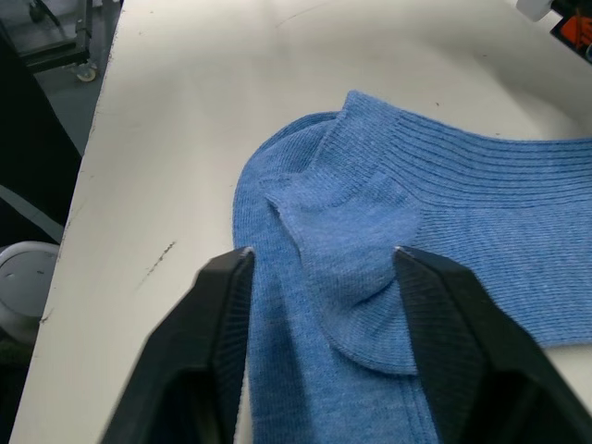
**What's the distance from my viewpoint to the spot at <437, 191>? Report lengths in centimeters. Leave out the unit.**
13.4

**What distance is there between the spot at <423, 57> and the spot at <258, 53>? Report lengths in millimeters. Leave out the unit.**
90

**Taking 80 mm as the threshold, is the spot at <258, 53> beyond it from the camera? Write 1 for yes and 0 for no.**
1

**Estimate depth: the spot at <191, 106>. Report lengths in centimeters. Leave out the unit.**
18.2

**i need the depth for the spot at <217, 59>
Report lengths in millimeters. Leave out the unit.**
204

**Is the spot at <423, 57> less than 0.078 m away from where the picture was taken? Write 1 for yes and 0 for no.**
0

